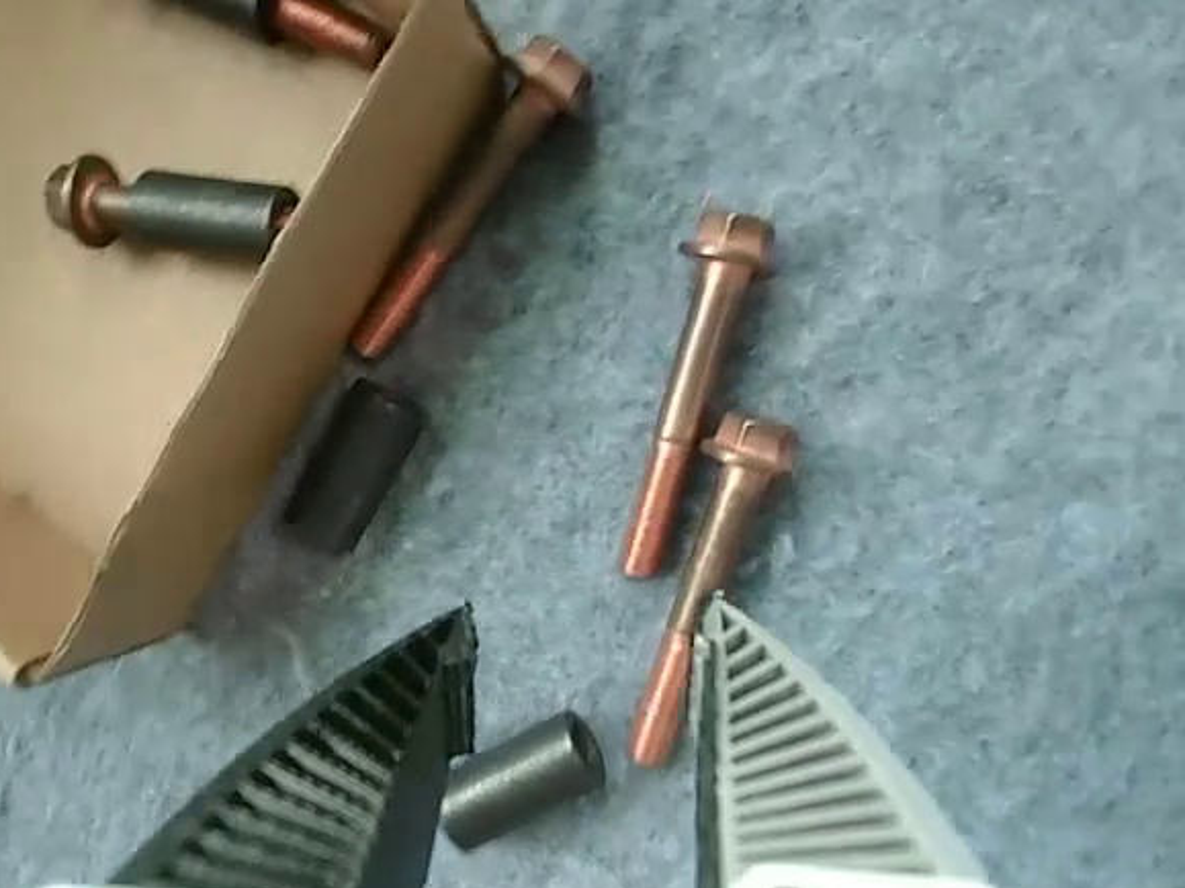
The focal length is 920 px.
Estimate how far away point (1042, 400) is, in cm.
17.9
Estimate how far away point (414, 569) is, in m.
0.21
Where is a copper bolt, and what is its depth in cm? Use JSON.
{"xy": [555, 76], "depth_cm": 18.5}
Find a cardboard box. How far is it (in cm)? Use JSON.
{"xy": [91, 410], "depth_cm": 22.6}
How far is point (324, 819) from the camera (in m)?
0.09
